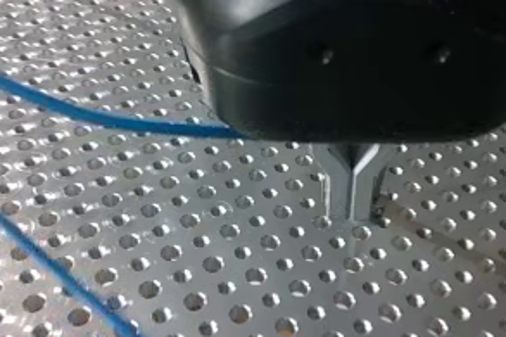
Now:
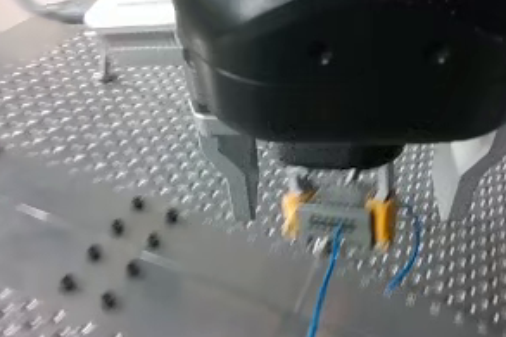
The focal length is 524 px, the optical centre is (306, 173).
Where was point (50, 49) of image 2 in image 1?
out of view
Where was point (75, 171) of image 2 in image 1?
out of view
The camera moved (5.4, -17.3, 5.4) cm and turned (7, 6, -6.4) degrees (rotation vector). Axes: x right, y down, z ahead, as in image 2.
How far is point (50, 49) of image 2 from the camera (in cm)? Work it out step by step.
Match in image 1: out of view, so can't triangulate
Depth ≈ 58.1 cm
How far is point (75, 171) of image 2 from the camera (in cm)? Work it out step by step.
Match in image 1: out of view, so can't triangulate
Depth ≈ 44.5 cm
